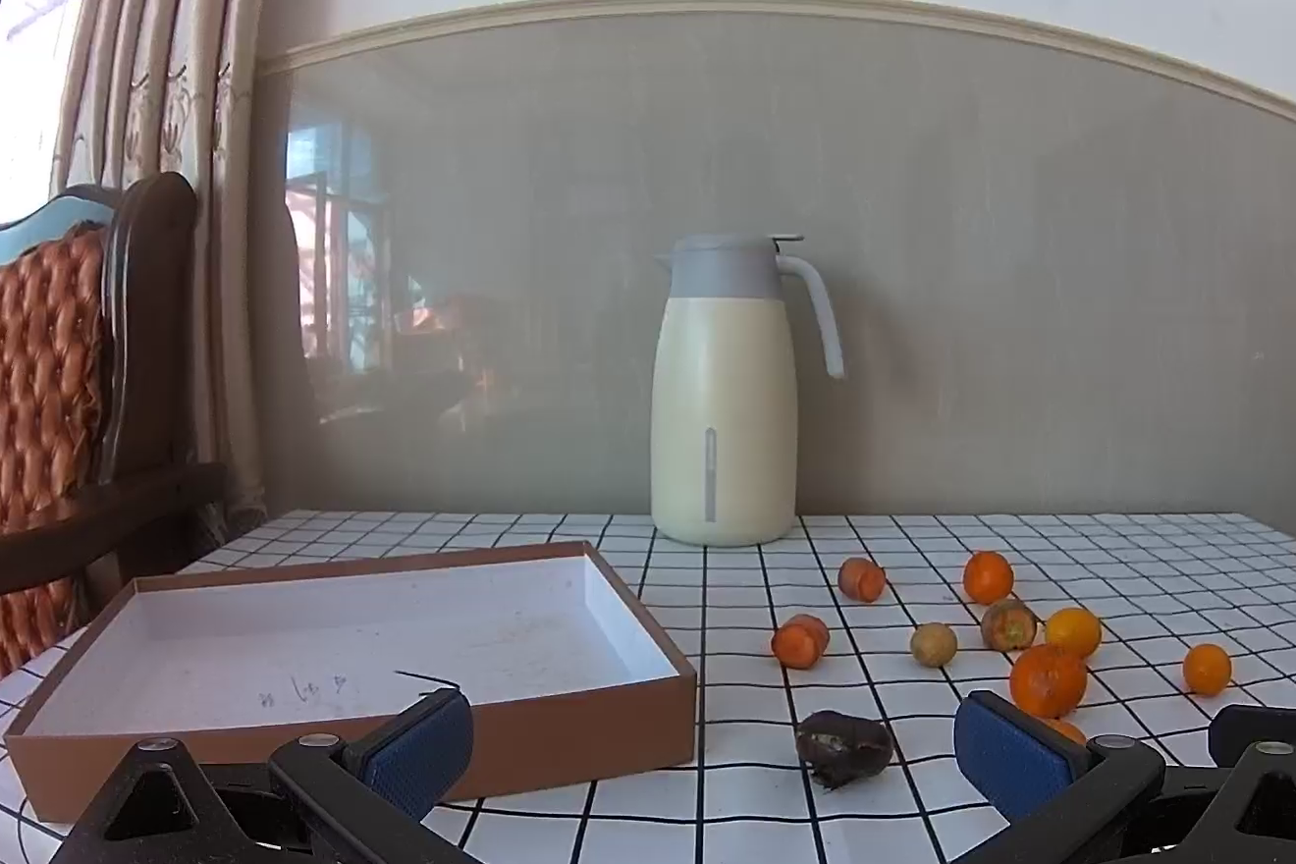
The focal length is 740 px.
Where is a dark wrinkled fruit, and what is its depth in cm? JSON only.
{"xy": [839, 747], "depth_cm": 30.2}
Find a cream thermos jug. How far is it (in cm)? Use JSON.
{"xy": [725, 392], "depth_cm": 61.9}
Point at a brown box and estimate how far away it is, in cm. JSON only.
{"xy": [522, 610], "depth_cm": 49.1}
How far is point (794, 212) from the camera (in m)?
0.718
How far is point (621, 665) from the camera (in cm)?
42.4
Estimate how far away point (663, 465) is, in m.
0.657
